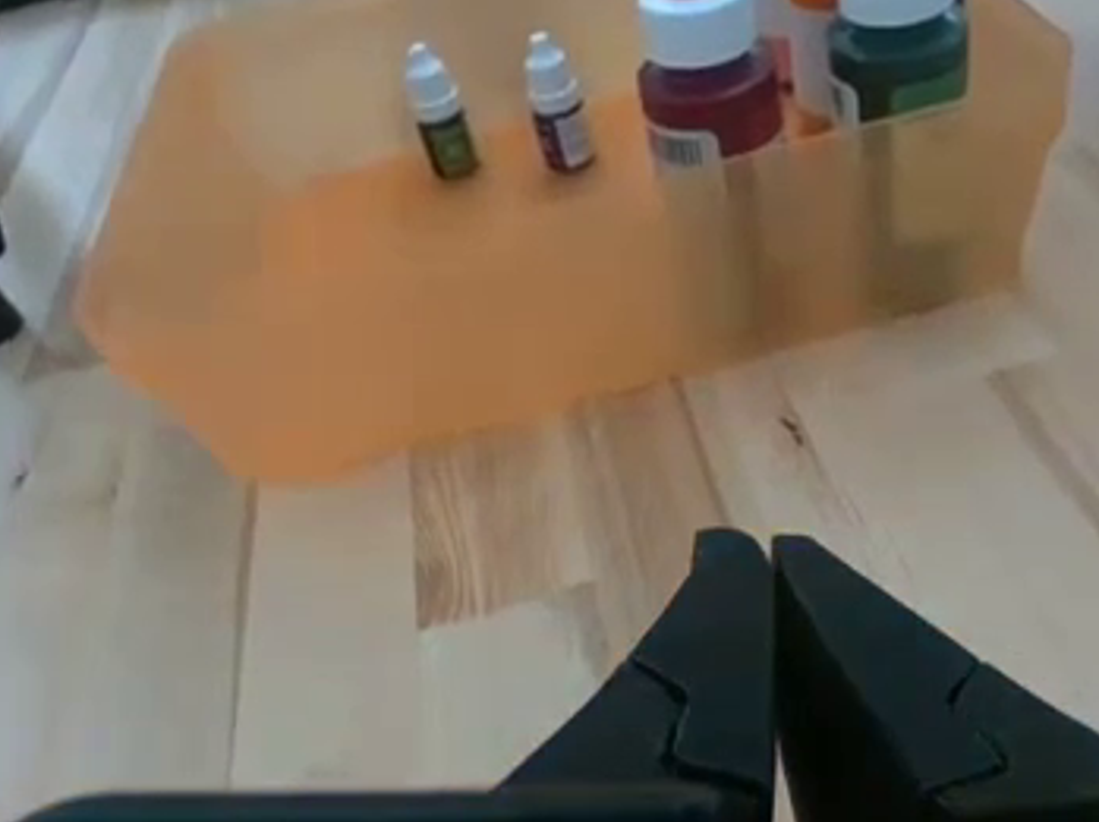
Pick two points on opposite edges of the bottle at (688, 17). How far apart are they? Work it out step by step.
Actual size ≈ 2.5 cm
Edge pixels: (643, 28), (750, 3)
Size in pixels = √((750 − 643)² + (28 − 3)²) = 110 px
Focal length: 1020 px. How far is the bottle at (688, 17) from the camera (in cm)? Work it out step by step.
Distance = focal length × actual size / size in pixels = 1020 × 2.5 / 110 = 23.2 cm
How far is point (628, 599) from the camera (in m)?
0.24
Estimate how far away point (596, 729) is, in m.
0.07
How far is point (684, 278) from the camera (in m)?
0.26
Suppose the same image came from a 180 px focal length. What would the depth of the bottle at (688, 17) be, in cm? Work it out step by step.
Distance = focal length × actual size / size in pixels = 180 × 2.5 / 110 = 4.1 cm
